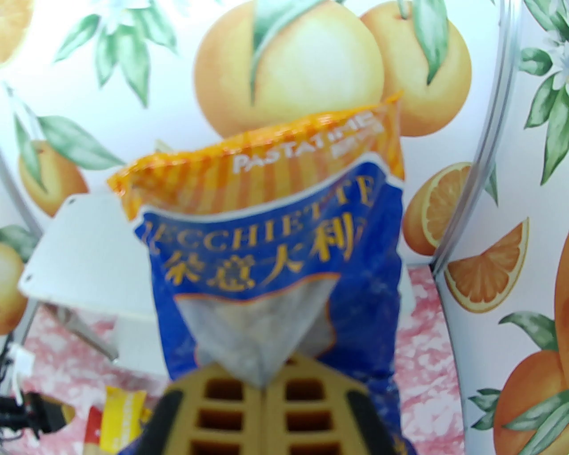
How much distance separates the camera from point (83, 98) in cm? Leave out the unit. -> 46.3
Which object has the greater depth, point (500, 140) or point (123, 363)? -> point (123, 363)
What distance is point (353, 292) from the camera at in cm? Leave out the unit. -> 9.4
what is distance of point (209, 292) to the camera
In cm, please. Leave out the unit. -> 8.3
